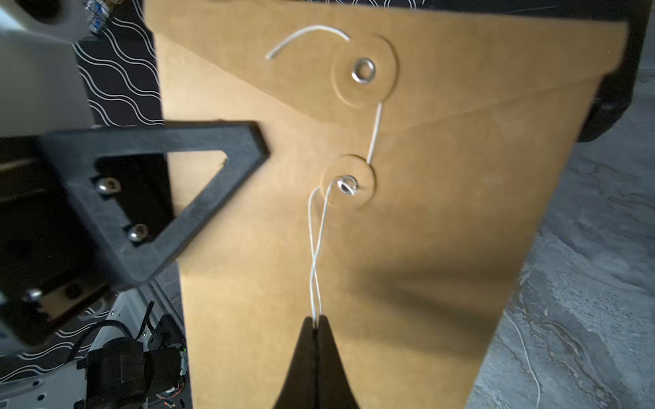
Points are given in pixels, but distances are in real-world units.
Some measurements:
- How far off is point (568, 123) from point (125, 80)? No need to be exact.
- about 66cm
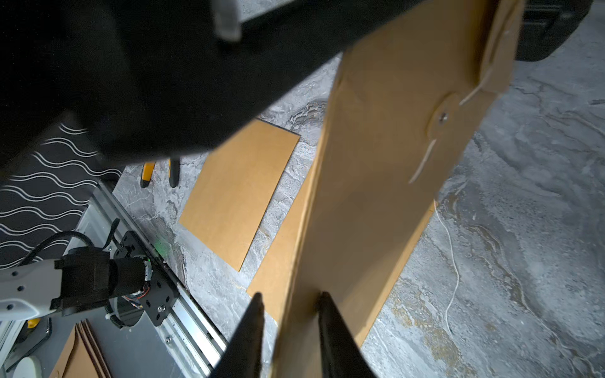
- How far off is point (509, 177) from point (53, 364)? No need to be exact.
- about 93cm
